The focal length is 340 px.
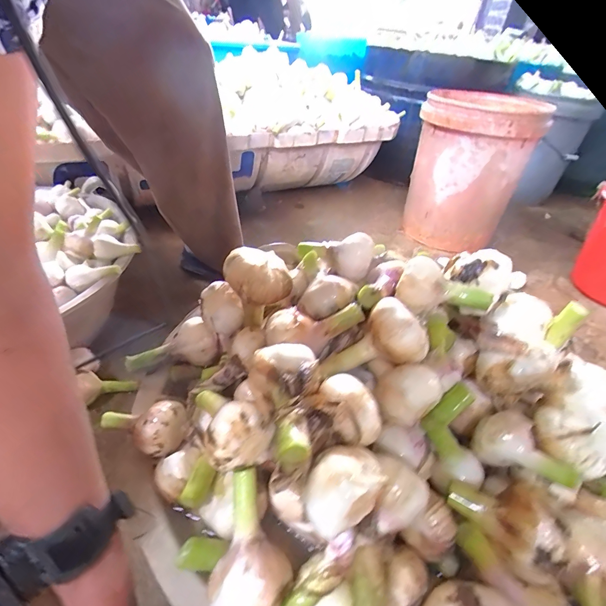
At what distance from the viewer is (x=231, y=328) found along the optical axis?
0.378 meters

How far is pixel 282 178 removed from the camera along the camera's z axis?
1.117 meters

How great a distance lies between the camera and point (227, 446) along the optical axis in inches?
9.59

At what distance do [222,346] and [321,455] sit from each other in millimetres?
222

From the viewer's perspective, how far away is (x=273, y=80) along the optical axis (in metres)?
1.135

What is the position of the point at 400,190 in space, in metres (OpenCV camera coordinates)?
(0.387, -0.445, 1.358)

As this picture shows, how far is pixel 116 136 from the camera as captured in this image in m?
0.486

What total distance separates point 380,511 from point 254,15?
2.838 meters

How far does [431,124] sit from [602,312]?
1.959 feet

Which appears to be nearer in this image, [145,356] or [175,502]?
[175,502]

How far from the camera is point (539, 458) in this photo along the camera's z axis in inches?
10.33

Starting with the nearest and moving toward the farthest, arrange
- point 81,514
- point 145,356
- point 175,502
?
point 81,514 < point 175,502 < point 145,356

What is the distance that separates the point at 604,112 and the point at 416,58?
1.984 ft

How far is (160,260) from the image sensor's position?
90.9 cm

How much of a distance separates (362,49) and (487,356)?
1720 mm

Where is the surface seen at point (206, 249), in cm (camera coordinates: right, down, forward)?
(-17.5, -9.7, 62.2)

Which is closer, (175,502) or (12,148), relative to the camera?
(12,148)

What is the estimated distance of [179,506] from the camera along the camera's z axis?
300mm

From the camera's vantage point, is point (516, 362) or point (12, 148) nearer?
point (12, 148)

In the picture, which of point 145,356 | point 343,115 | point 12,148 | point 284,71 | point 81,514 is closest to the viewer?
point 12,148

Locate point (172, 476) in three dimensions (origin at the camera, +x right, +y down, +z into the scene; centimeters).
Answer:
(-10.9, 14.6, 28.8)

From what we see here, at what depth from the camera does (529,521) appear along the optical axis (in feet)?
0.731

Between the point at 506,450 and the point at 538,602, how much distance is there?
9.4 centimetres
